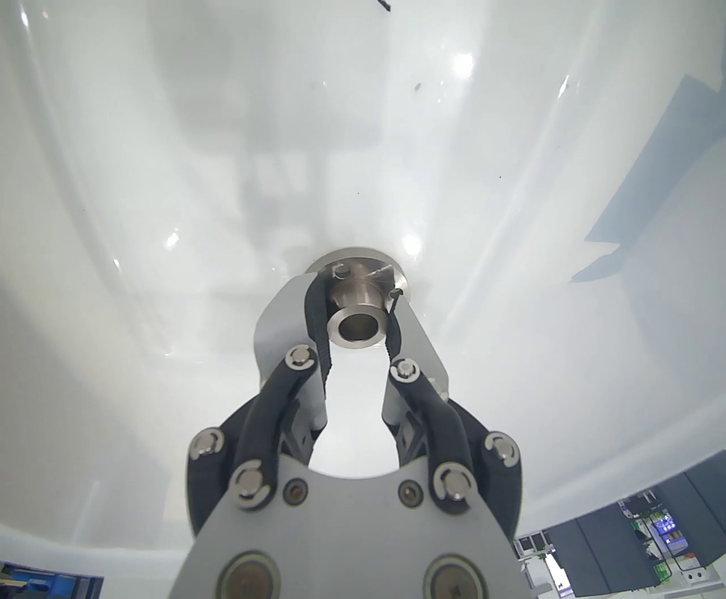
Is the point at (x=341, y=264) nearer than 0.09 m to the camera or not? no
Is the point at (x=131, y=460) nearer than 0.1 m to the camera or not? no
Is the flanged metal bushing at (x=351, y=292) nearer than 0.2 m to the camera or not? yes
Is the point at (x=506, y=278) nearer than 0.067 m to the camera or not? no
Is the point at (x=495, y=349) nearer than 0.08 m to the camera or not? no
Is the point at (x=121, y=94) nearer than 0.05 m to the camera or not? no
